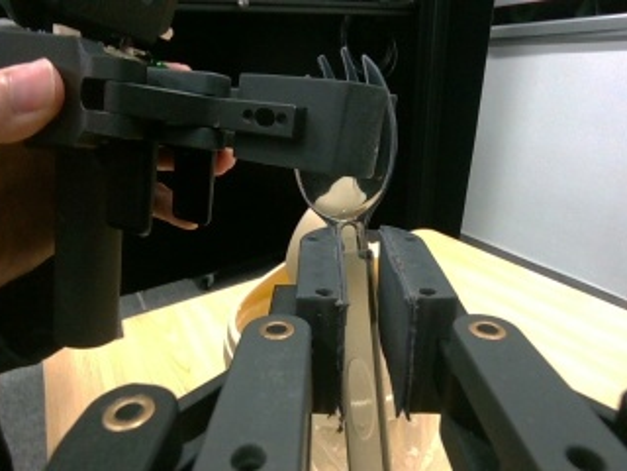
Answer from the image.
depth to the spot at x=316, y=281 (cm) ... 8.0
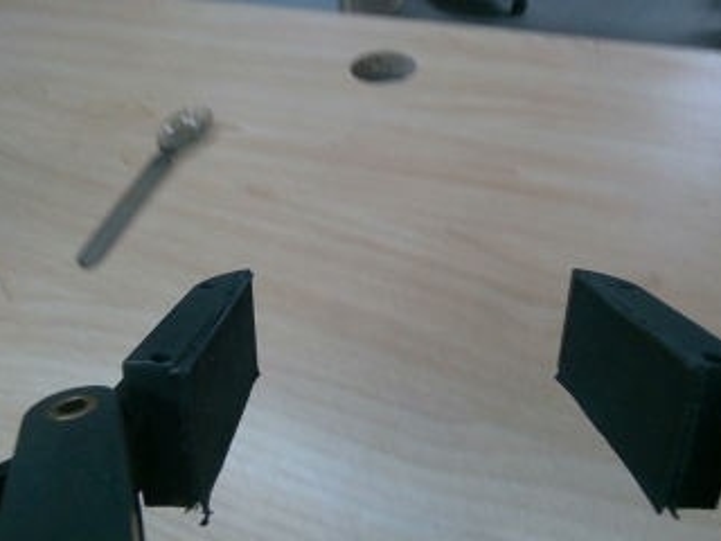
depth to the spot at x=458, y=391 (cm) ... 19.0
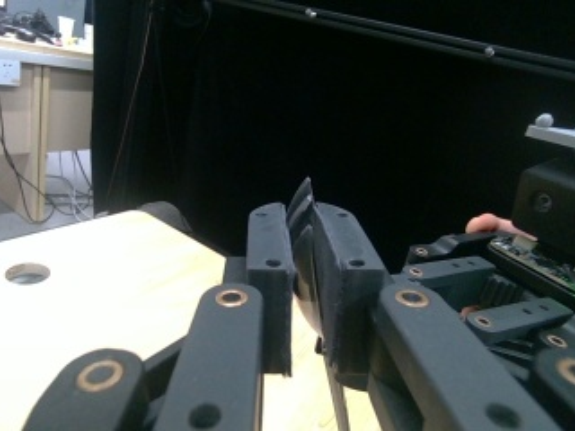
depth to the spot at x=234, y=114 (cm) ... 139.4
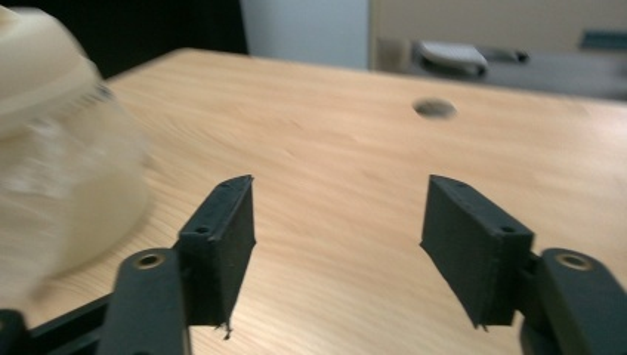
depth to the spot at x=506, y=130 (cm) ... 34.8
